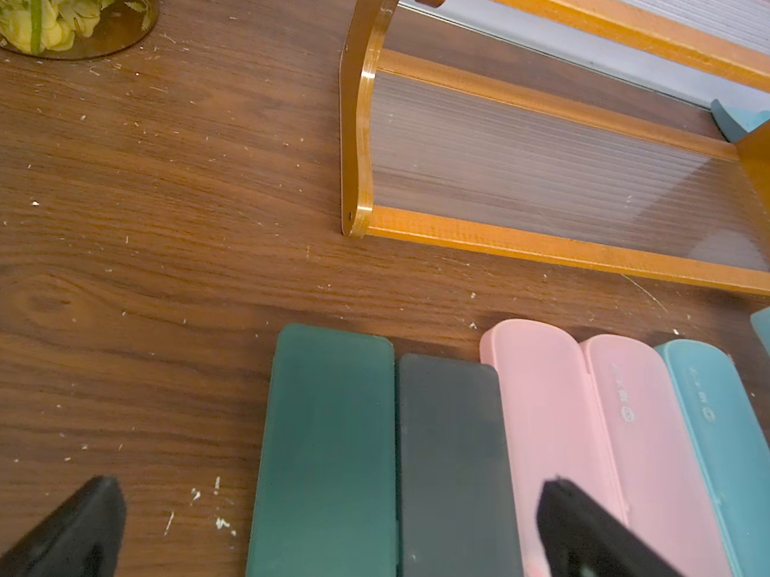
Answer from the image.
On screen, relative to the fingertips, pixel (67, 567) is lower.
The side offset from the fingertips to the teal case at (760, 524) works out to 283 millimetres right.
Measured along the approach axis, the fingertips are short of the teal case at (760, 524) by 100 millimetres.
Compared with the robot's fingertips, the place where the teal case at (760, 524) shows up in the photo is lower.
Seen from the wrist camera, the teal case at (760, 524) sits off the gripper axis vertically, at 180 millimetres down.
